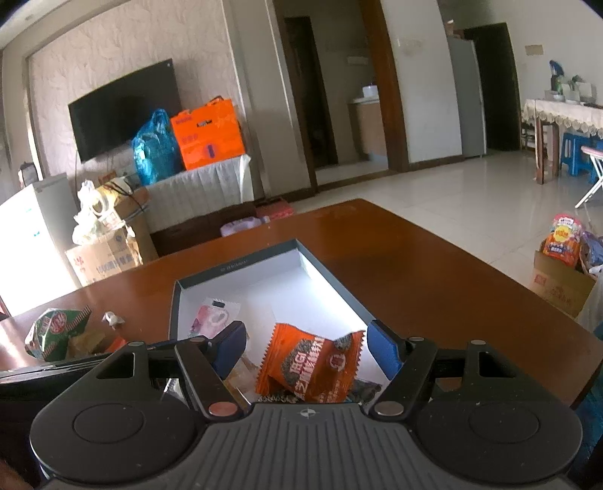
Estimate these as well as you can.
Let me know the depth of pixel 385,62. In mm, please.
2117 millimeters

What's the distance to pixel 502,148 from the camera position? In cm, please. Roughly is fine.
329 centimeters

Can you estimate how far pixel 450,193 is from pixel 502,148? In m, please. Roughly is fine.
2.64 meters

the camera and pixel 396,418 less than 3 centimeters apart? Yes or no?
no

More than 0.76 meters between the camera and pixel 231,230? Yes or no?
yes

